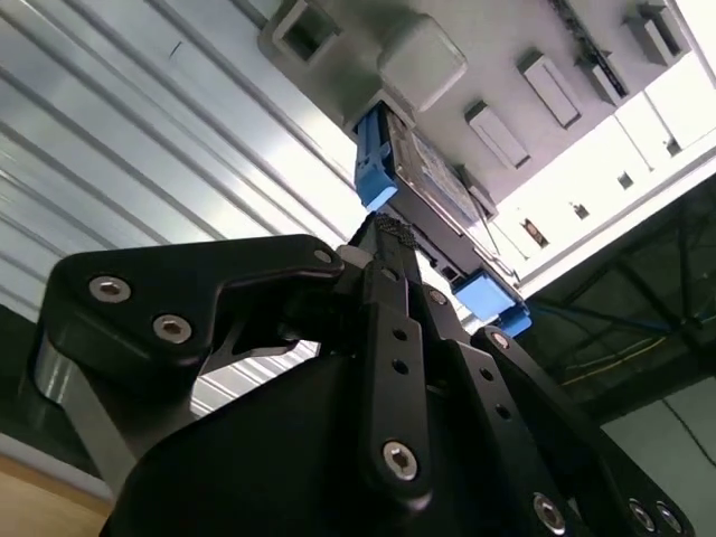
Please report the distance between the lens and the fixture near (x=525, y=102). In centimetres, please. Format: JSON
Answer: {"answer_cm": 31.8}
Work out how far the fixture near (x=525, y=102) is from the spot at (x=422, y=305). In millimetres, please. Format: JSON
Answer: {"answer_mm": 258}
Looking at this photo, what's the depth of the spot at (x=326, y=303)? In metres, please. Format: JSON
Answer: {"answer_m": 0.111}
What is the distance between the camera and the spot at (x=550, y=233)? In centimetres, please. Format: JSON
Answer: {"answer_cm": 38.7}
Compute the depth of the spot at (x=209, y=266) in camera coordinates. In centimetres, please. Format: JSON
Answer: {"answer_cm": 8.9}
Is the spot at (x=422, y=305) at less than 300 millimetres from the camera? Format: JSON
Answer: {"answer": true}
